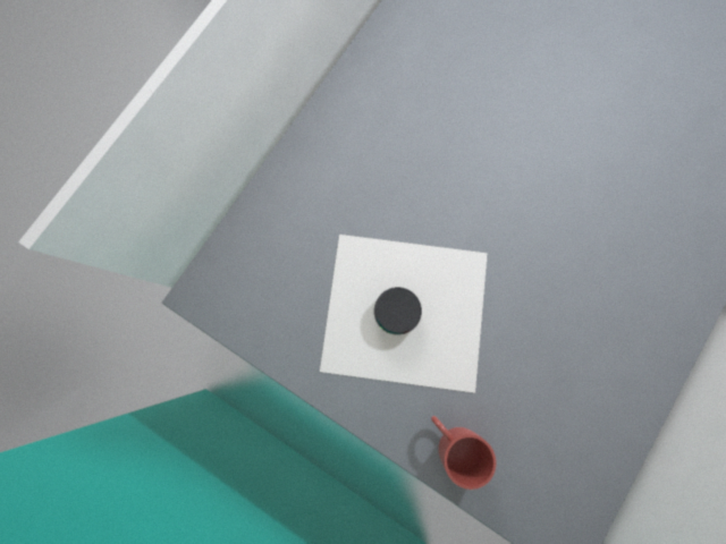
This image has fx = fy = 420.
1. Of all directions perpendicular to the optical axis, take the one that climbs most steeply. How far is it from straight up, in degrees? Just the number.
81
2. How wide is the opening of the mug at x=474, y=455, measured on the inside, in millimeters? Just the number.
73
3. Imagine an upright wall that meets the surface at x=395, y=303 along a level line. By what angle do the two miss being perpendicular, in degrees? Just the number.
0
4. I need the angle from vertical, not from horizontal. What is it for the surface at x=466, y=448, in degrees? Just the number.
90
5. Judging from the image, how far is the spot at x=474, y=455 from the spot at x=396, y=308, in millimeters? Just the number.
288
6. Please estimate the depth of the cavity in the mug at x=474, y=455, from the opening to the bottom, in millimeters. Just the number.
70
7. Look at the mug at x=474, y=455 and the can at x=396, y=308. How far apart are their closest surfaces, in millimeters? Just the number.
144
